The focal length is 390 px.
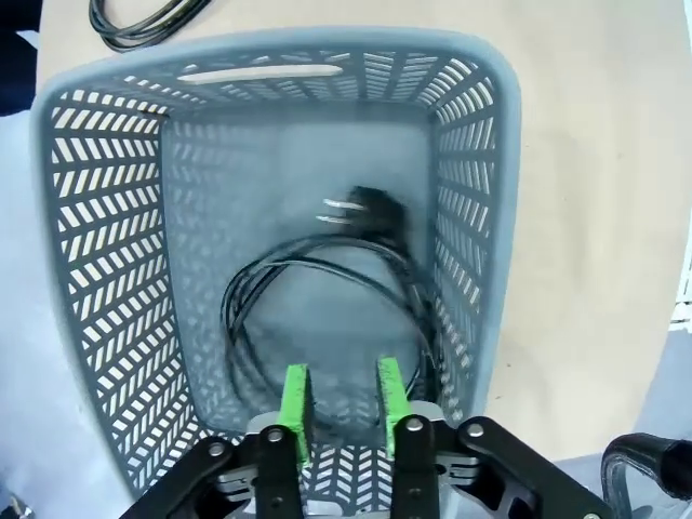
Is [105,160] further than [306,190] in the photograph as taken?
No

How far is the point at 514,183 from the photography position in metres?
0.14

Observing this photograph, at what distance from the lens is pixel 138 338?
9.62 inches

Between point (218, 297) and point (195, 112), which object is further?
point (218, 297)

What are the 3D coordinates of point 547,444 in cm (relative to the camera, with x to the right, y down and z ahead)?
(20.2, 18.0, 32.7)

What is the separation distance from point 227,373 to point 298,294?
0.10m

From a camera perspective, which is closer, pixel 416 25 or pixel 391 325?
pixel 416 25

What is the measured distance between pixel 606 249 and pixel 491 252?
0.633ft

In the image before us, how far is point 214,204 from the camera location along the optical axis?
0.27 m

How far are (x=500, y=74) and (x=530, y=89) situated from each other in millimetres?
145

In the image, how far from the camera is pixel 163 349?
0.28m

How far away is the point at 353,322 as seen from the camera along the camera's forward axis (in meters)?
0.29

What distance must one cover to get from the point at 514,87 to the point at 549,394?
11.30 inches

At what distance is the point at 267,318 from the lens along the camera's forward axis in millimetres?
297

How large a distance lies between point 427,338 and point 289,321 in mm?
105

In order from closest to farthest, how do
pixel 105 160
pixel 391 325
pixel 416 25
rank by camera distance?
pixel 105 160, pixel 416 25, pixel 391 325

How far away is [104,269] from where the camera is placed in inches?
8.11

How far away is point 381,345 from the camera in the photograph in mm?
298

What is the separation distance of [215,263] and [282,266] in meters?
0.05

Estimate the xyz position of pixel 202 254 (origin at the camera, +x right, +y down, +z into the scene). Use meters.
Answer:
(-0.108, -0.008, 0.284)

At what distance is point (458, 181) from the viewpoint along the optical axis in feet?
0.65

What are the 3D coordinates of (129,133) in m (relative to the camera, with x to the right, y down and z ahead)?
(-0.139, -0.085, 0.216)

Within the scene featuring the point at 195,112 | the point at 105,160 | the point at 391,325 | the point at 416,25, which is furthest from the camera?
the point at 391,325
